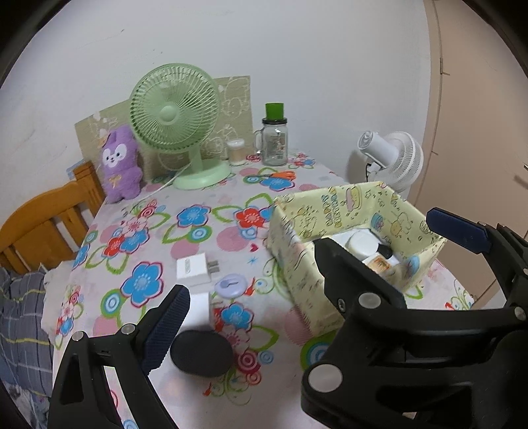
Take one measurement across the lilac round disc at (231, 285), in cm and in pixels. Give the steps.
Physical span ~ 3.4 cm
Edge pixels: (223, 277), (241, 295)
Apparent span = sqrt((241 - 223)**2 + (295 - 277)**2) = 25 px
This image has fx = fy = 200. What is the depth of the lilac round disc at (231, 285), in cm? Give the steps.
Depth = focal length * physical span / apparent span = 200 * 3.4 / 25 = 27.2 cm
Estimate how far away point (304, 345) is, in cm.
20.5
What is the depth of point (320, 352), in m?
0.195
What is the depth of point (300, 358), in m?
0.193
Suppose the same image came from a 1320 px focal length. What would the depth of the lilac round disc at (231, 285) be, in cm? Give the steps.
Depth = focal length * physical span / apparent span = 1320 * 3.4 / 25 = 179.5 cm
